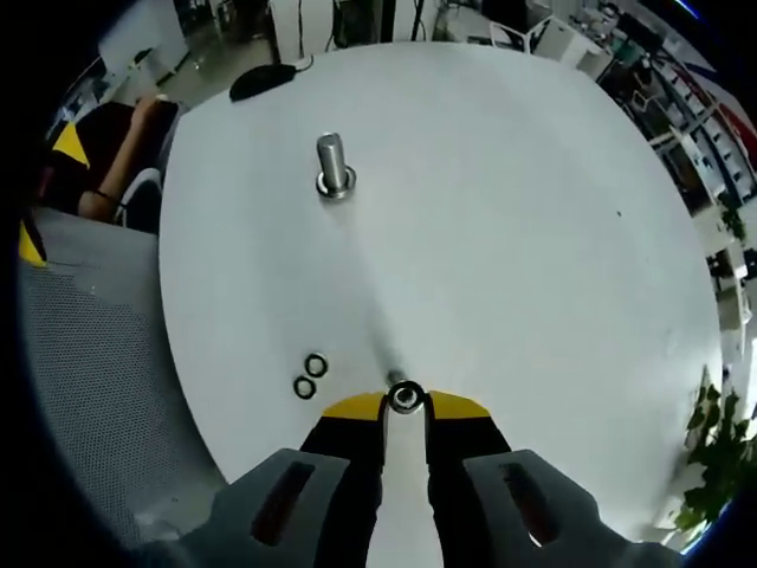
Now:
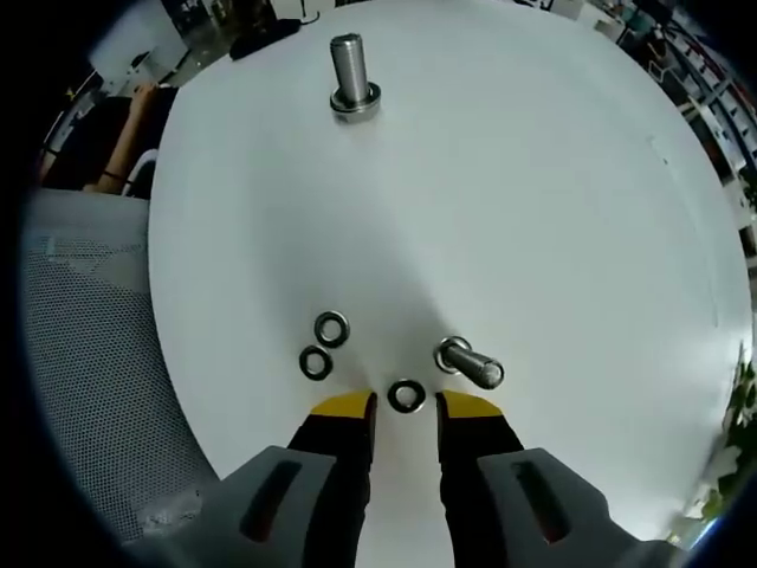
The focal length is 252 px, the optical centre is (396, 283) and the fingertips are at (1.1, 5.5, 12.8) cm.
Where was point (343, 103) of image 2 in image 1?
[326, 188]
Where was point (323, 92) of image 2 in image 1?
[310, 165]
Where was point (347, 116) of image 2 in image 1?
[329, 198]
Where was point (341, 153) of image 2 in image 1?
[322, 227]
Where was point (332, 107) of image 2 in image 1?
[317, 188]
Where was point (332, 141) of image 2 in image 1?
[315, 215]
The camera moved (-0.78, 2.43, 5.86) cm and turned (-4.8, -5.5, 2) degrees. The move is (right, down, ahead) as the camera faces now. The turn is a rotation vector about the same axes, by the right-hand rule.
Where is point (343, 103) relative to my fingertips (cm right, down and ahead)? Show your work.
In image 1: (326, 188)
Lens distortion: too large to triangulate
Depth by eye ≈ 13.3 cm
Right of the camera ≈ -3.6 cm
Down from the camera ≈ -12.0 cm
Offset = (right, down, depth) - fingertips = (-3.6, -12.0, 13.3) - (1.1, 5.5, 12.8) = (-4.7, -17.5, 0.5) cm
Between the fingers? no
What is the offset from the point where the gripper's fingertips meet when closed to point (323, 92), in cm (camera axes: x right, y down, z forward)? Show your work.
In image 1: (310, 165)
Lens distortion: too large to triangulate
Depth by eye ≈ 15.4 cm
Right of the camera ≈ -6.0 cm
Down from the camera ≈ -15.6 cm
Offset = (right, down, depth) - fingertips = (-6.0, -15.6, 15.4) - (1.1, 5.5, 12.8) = (-7.1, -21.1, 2.6) cm
Between the fingers? no
